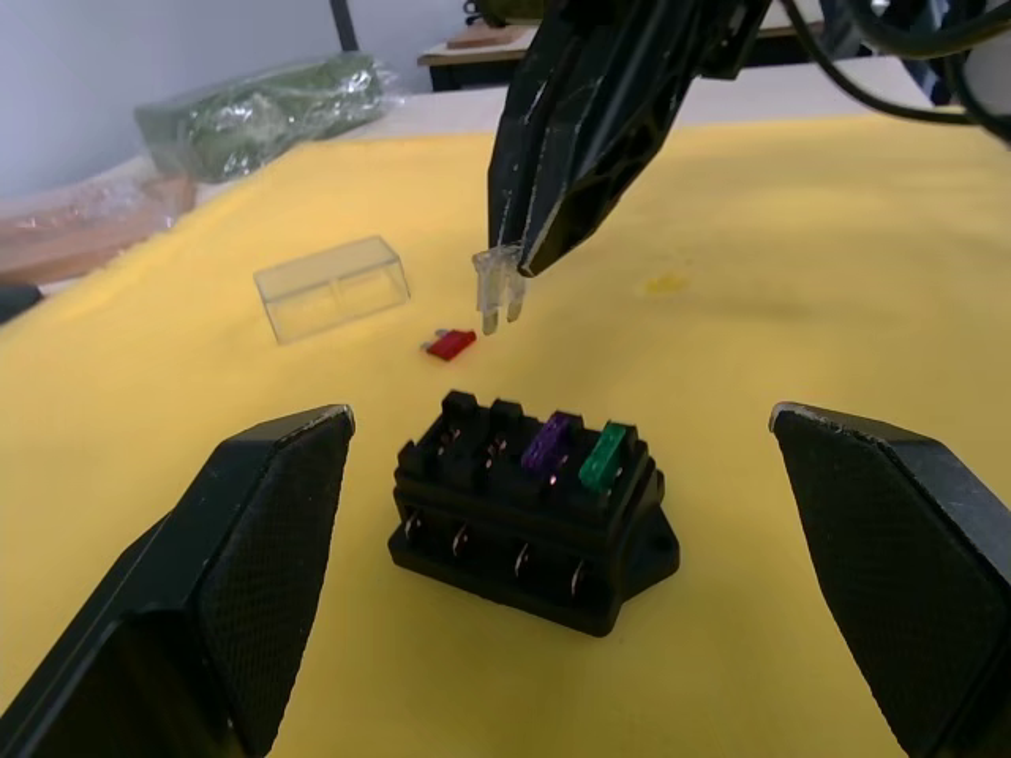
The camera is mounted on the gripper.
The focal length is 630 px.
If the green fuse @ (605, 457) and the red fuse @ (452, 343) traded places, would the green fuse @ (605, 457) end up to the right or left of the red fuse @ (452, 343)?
Left.
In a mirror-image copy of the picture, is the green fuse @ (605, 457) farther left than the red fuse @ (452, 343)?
Yes.
